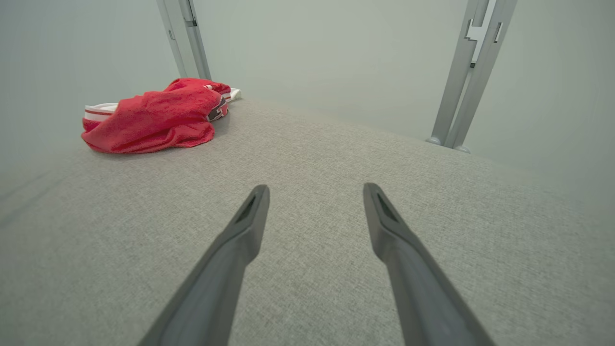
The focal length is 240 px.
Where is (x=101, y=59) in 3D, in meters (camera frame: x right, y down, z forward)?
(-0.713, -0.384, 0.785)

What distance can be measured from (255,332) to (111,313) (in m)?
0.10

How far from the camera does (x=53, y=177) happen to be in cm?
30.1

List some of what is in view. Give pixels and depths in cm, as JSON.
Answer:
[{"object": "garment", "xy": [153, 115], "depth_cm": 30.5}]

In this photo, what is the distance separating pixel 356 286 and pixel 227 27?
1.04 metres

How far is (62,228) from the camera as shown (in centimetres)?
22.3

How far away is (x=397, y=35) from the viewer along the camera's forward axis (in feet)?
1.83

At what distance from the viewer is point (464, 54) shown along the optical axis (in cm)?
49.3

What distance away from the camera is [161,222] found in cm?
21.6

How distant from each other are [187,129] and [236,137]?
66 mm

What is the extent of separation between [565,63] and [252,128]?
55.8 cm

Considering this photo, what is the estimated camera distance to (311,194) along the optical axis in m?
0.23

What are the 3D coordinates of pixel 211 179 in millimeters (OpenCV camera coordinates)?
(-108, 10, 264)

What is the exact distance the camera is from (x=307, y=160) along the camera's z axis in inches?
11.29

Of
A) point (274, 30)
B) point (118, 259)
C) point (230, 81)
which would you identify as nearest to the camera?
point (118, 259)

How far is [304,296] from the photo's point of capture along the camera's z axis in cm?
15.4

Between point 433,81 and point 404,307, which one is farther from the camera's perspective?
point 433,81
